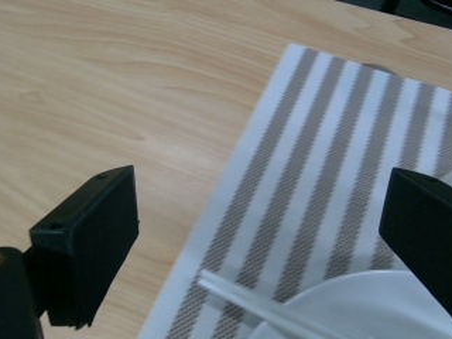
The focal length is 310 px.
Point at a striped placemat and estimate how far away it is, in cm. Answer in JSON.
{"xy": [348, 122], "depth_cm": 21.9}
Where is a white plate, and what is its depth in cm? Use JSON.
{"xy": [373, 304], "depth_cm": 15.9}
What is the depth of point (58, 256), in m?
0.064
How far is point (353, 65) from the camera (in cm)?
24.1
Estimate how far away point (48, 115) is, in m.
0.234
